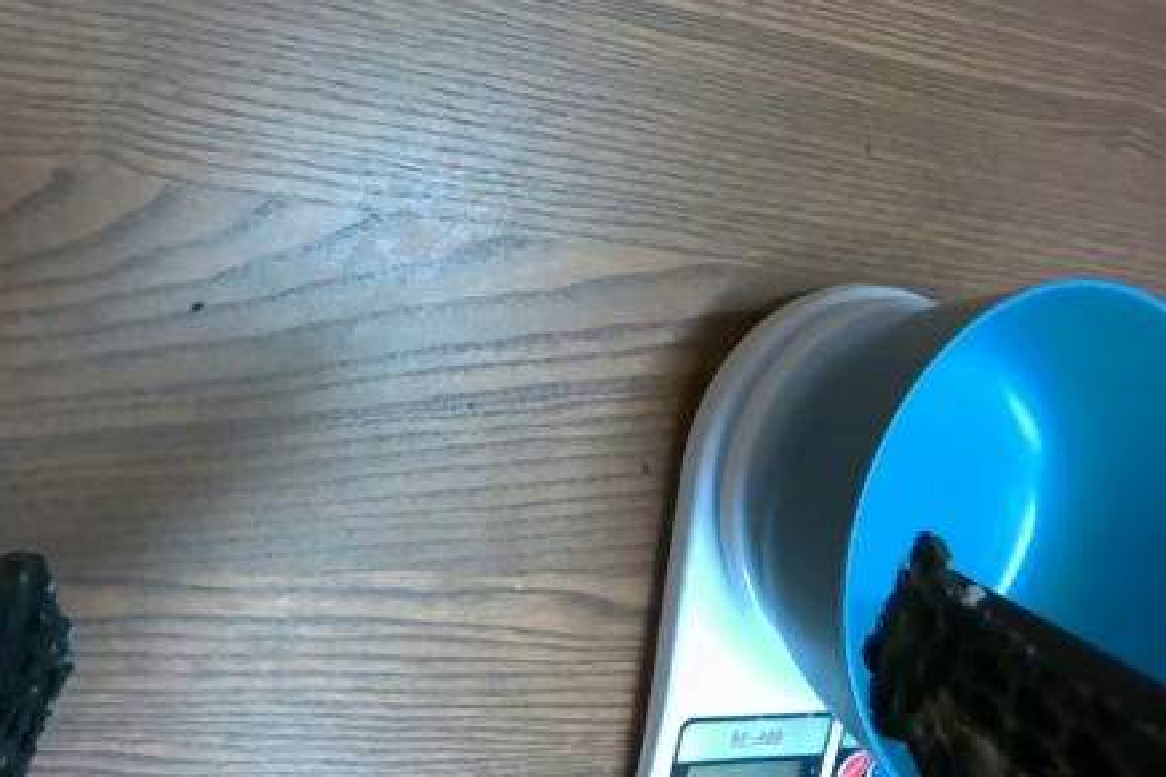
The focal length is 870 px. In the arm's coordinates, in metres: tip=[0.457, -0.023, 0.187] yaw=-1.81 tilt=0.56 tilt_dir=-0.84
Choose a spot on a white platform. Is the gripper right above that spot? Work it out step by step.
White platform: at (767, 471)
Spot straight below the gripper: (282, 402)
Offset right in the image ≈ 0.145 m
Offset up in the image ≈ -0.021 m
Image right, in the arm's axes = (cos(yaw), sin(yaw)) = (cos(-1.81), sin(-1.81)) = (-0.237, -0.972)
Image up, in the arm's axes = (-sin(yaw), cos(yaw)) = (0.972, -0.237)
Move = offset right × image right + offset up × image up = 0.145 × (-0.237, -0.972) + (-0.021) × (0.972, -0.237) = (-0.055, -0.136) m
Target = tip + move = (0.457, -0.023) + (-0.055, -0.136) = (0.402, -0.159) m
Distance to move = √((-0.055)² + (-0.136)²) = 0.147 m
Lined up (within 0.02 m)? 0.147 ≥ 0.02, so no
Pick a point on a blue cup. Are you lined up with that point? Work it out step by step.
Blue cup: at (1076, 481)
Spot straight below the gripper: (282, 402)
Offset right in the image ≈ 0.278 m
Offset up in the image ≈ -0.032 m
Image right, in the arm's axes = (cos(yaw), sin(yaw)) = (cos(-1.81), sin(-1.81)) = (-0.237, -0.972)
Image up, in the arm's axes = (-sin(yaw), cos(yaw)) = (0.972, -0.237)
Move = offset right × image right + offset up × image up = 0.278 × (-0.237, -0.972) + (-0.032) × (0.972, -0.237) = (-0.097, -0.263) m
Target = tip + move = (0.457, -0.023) + (-0.097, -0.263) = (0.360, -0.286) m
Distance to move = √((-0.097)² + (-0.263)²) = 0.280 m
Lined up (within 0.02 m)? 0.280 ≥ 0.02, so no
